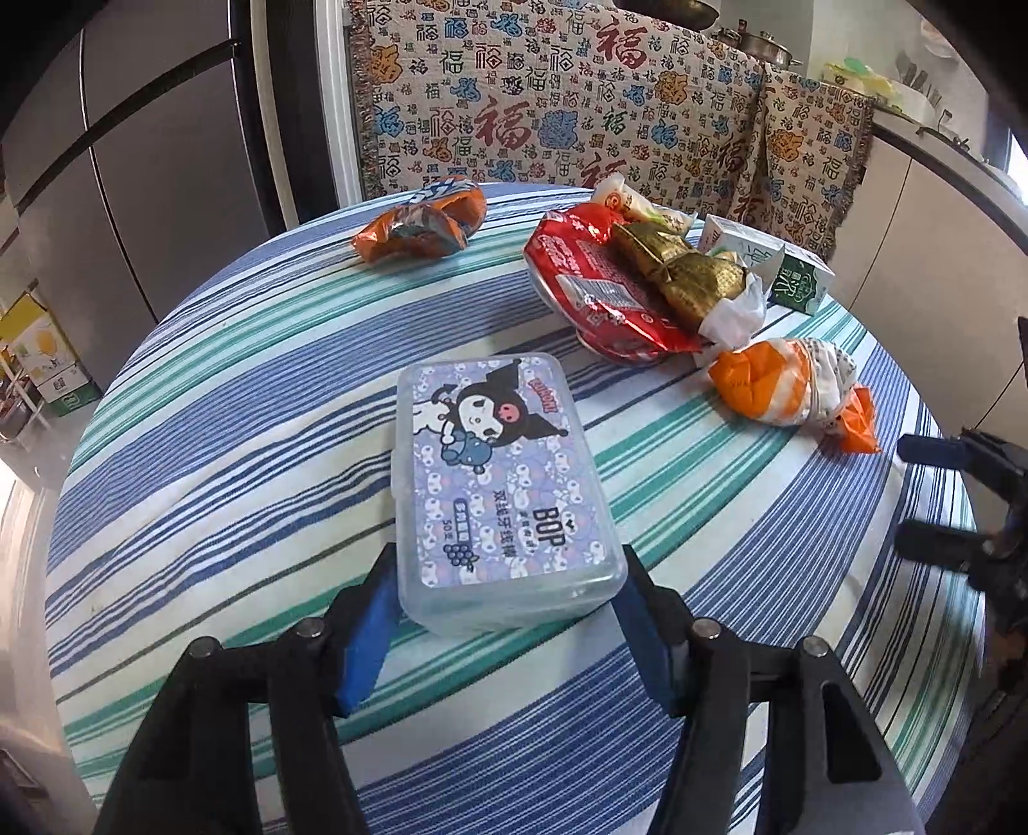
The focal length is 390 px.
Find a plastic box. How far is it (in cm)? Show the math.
Position in the image: (505, 526)
Edges: (396, 504), (598, 479)
Size in pixels = sqrt((598 - 396)^2 + (504 - 479)^2) = 204 px
True size ≈ 5.5 cm
Distance from the camera = focal length * true size / size in pixels = 390 * 5.5 / 204 = 10.5 cm
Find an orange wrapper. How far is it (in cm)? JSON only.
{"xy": [779, 381], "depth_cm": 14.4}
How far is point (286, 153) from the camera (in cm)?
49.2
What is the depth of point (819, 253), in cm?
60.9
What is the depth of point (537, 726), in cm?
9.2
